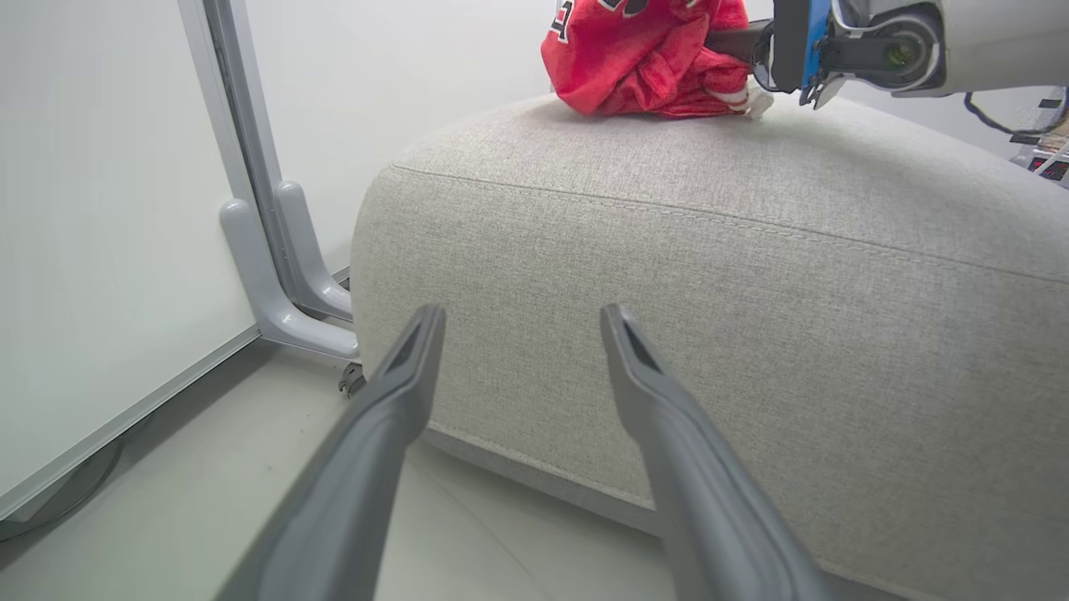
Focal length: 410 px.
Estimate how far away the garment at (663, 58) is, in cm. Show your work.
Physical size ≈ 13.4 cm
Opposite edges: (544, 58), (737, 58)
Size in pixels = 737 - 544 = 193 px
Depth = focal length * physical size / size in pixels = 410 * 13.4 / 193 = 28.5 cm
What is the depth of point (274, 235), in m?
0.538
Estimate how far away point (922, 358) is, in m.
0.193
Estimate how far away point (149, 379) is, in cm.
42.1
